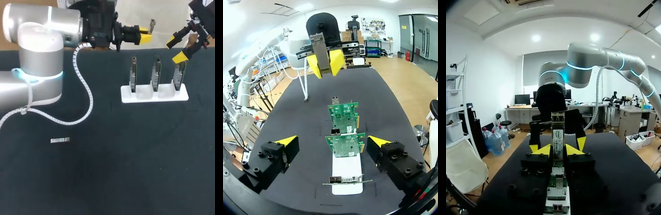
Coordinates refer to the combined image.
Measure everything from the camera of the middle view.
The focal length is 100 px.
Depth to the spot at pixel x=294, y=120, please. 399 millimetres
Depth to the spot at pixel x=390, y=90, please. 420 millimetres
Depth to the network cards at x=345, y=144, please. 165 millimetres
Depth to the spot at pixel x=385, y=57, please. 3039 millimetres
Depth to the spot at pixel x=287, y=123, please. 393 millimetres
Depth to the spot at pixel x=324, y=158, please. 256 millimetres
